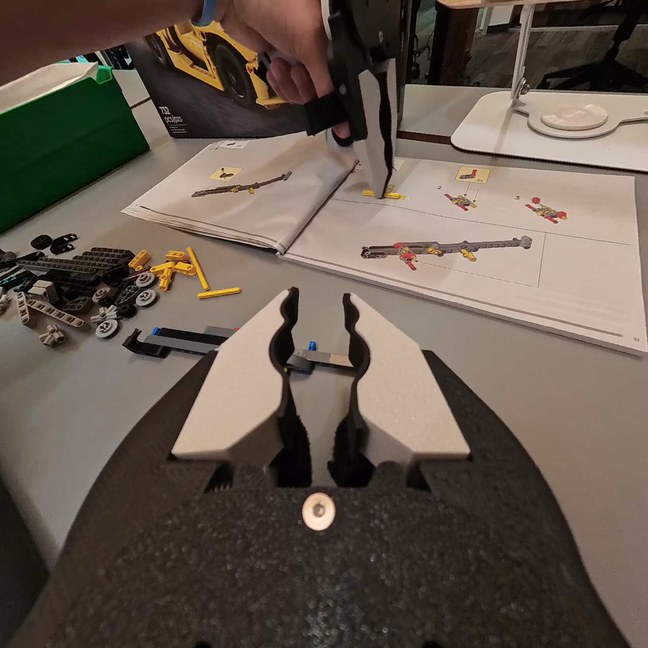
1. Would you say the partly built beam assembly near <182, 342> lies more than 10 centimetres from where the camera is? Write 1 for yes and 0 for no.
1
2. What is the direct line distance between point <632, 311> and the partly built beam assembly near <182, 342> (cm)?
~31.6 centimetres
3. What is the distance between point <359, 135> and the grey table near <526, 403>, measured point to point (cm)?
~22.8 centimetres
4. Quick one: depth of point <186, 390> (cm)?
~7.9 centimetres
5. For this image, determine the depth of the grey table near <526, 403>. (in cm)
~16.0 centimetres
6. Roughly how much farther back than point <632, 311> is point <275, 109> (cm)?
~20.3 centimetres
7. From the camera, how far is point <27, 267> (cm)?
~30.7 centimetres
